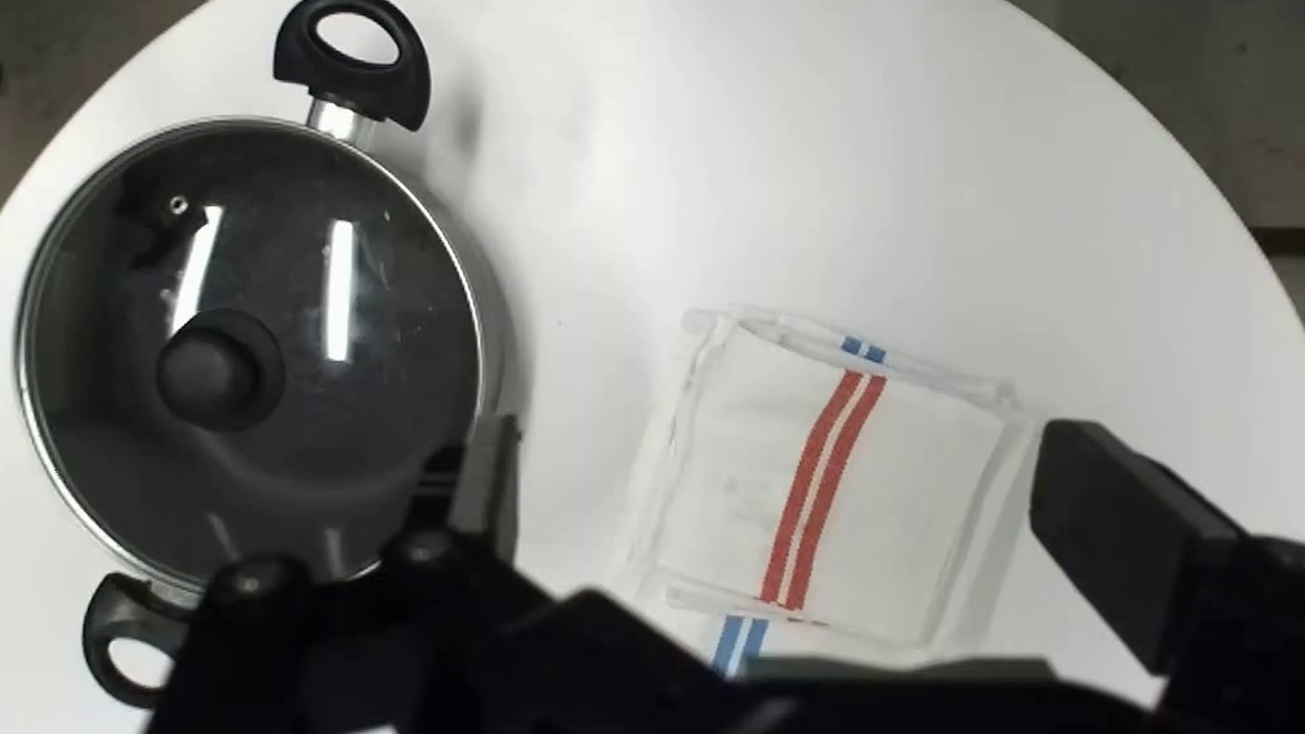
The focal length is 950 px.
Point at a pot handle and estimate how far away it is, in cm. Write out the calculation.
Pixel: (387, 90)
Edges: (283, 23), (431, 79)
Apparent span = √((431 - 283)² + (79 - 23)²) = 158 px
Physical span ≈ 7.6 cm
Distance = focal length × physical span / apparent span = 950 × 7.6 / 158 = 45.7 cm
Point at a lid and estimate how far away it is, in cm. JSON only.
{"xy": [374, 394], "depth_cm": 58.3}
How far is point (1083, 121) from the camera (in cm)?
52.1
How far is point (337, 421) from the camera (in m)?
0.587
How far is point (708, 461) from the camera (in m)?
0.525
